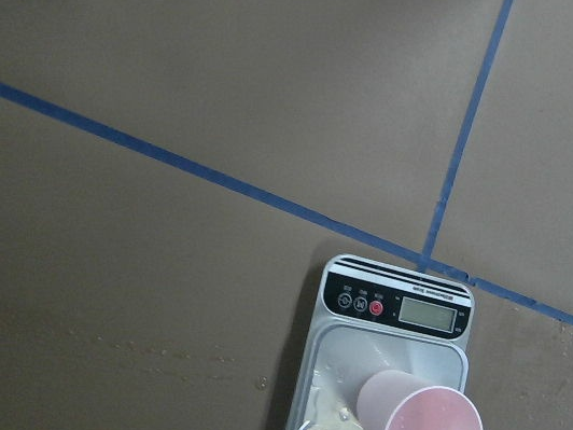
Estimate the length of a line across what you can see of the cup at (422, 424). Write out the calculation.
Actual size: about 9.2 cm
Endpoints: (361, 424), (481, 424)
Size in the image = 481 - 361 = 120 px
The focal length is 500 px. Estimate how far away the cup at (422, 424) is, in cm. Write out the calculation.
Distance from the camera = focal length * actual size / size in the image = 500 * 9.2 / 120 = 38.3 cm
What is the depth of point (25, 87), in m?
0.374
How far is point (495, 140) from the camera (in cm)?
49.1
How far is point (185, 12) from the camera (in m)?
0.406
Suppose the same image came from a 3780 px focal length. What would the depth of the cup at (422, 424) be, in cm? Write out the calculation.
Distance from the camera = focal length * actual size / size in the image = 3780 * 9.2 / 120 = 289.8 cm
